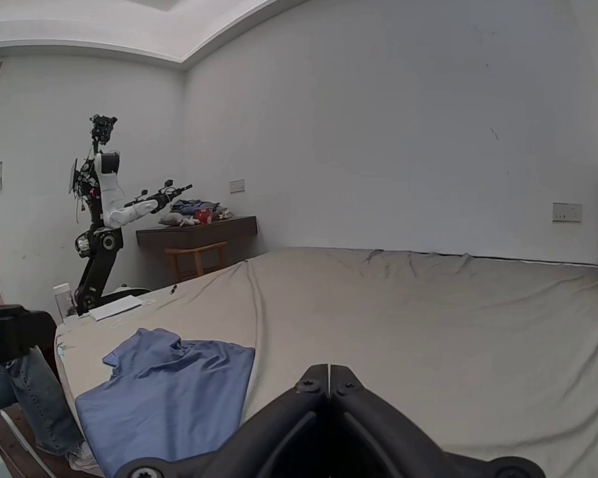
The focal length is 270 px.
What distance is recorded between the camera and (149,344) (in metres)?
0.586

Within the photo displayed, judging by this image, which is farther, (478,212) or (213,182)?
(213,182)

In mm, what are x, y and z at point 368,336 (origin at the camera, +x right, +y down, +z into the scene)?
(164, 232, 592)

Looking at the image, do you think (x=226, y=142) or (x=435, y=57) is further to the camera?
(x=226, y=142)

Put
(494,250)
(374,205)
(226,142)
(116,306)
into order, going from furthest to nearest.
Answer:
(226,142)
(374,205)
(494,250)
(116,306)

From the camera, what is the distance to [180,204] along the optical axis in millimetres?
1913

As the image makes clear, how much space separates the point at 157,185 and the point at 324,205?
5.269ft

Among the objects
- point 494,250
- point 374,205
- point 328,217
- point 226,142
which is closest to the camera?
point 494,250

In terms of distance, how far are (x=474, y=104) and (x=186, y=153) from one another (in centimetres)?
245.7

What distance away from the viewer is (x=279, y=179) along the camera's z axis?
72.72 inches

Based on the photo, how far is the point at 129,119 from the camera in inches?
76.99

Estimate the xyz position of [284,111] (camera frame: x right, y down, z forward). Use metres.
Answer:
(-0.115, -0.885, 1.733)

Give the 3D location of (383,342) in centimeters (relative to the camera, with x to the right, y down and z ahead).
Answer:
(19.0, 23.6, 55.6)

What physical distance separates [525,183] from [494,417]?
1220mm

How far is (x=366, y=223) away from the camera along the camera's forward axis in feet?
5.005

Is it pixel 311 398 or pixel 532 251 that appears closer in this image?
pixel 311 398

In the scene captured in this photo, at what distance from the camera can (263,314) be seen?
2.580 feet

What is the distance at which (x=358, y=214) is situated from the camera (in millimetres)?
1545

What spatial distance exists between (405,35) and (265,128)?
1.131 m

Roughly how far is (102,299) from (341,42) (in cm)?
224.9

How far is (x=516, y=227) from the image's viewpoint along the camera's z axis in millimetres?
1034

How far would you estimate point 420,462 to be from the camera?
0.043m

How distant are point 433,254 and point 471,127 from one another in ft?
2.332
